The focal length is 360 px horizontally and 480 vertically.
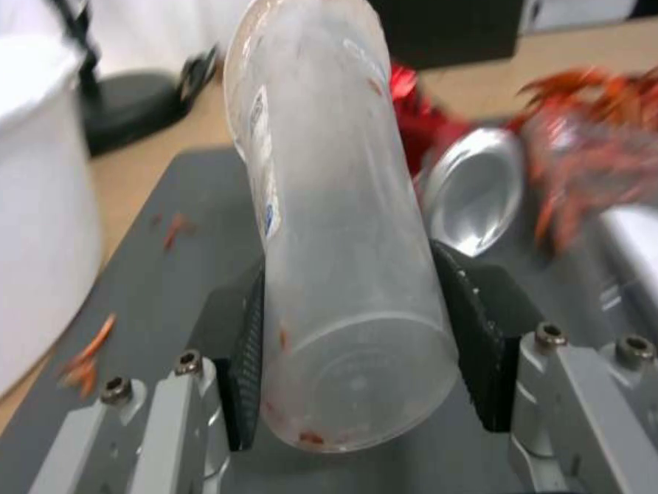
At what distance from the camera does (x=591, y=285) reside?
0.170m

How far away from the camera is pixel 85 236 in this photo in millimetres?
198

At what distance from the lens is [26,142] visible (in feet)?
0.477

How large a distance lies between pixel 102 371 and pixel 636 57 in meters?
0.568

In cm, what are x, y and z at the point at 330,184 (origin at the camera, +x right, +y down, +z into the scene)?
(0.1, -1.4, 10.6)

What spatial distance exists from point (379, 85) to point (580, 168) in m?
0.141

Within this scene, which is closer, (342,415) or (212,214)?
(342,415)

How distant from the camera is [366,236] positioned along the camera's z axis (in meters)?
0.099

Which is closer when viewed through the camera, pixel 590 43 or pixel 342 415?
pixel 342 415

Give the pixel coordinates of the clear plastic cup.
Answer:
[336,221]

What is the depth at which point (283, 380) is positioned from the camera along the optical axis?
0.098 meters

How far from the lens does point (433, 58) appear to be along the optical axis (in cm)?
43.4

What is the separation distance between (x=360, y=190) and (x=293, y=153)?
0.080ft

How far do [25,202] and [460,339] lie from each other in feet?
0.585

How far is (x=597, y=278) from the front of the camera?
0.168 m

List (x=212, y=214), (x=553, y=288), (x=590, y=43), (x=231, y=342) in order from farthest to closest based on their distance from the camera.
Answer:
(x=590, y=43), (x=212, y=214), (x=553, y=288), (x=231, y=342)

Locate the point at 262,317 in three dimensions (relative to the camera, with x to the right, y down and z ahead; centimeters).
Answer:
(-1.9, 1.5, 10.6)

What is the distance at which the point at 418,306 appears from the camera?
0.095m
